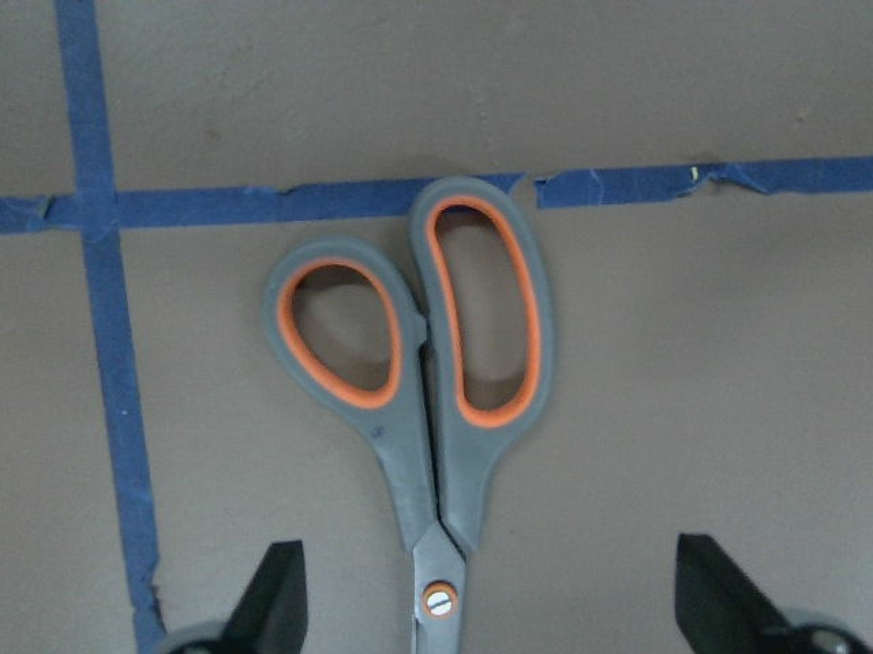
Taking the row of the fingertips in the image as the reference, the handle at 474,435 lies above it.
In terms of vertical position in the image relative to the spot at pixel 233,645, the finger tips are further up.
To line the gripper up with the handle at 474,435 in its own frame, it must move 2.6 centimeters up.
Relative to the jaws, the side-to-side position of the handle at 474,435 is 0.2 centimeters to the left.
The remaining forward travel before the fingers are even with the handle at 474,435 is 2.3 centimeters.
